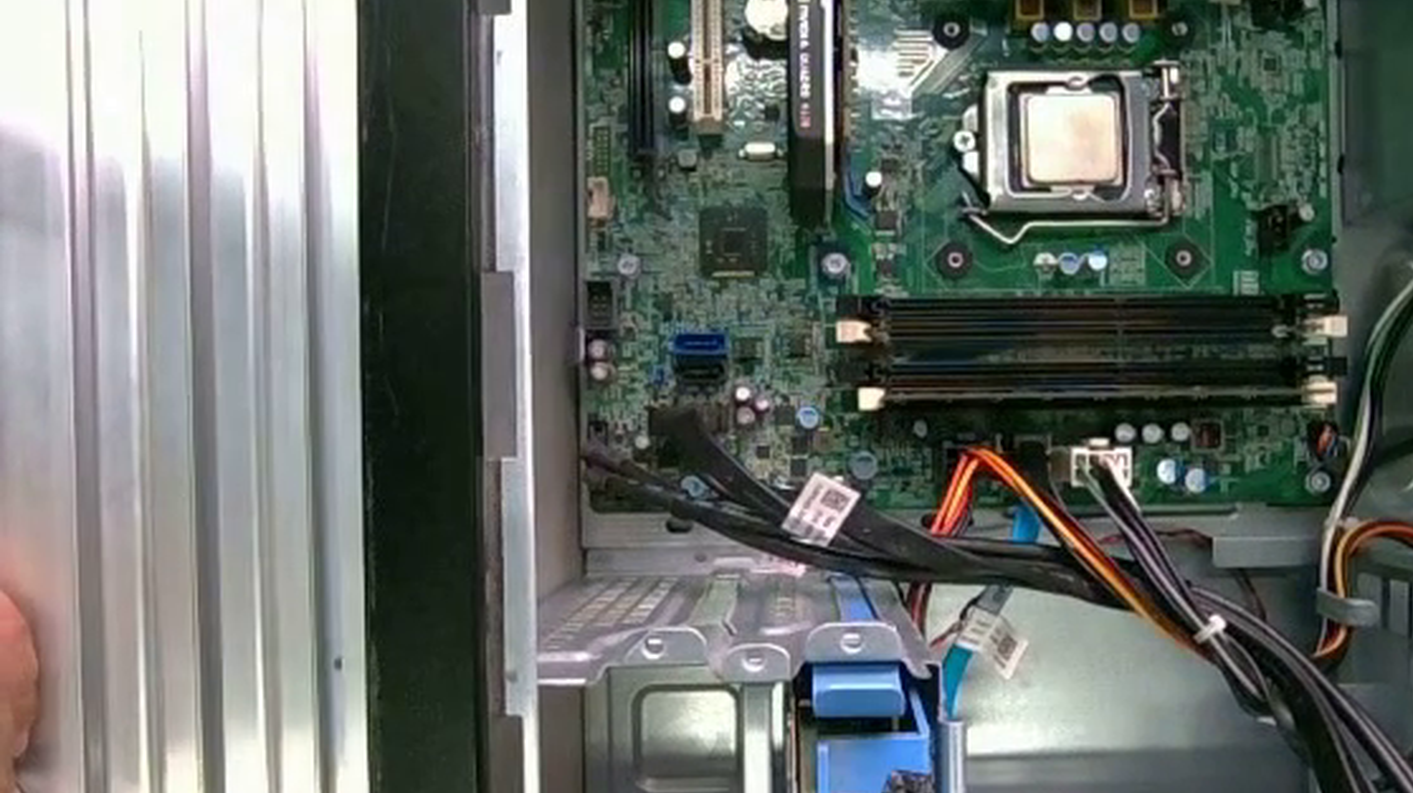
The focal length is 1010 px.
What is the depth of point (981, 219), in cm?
32.2
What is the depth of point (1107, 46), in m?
0.323
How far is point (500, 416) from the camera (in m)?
0.170
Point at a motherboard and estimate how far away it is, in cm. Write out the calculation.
Position in the image: (958, 163)
Edges: (583, 168), (1330, 168)
Size in pixels = 1330 - 583 = 747 px
Real size: about 24.4 cm
Distance from the camera = focal length * real size / size in pixels = 1010 * 24.4 / 747 = 33.0 cm
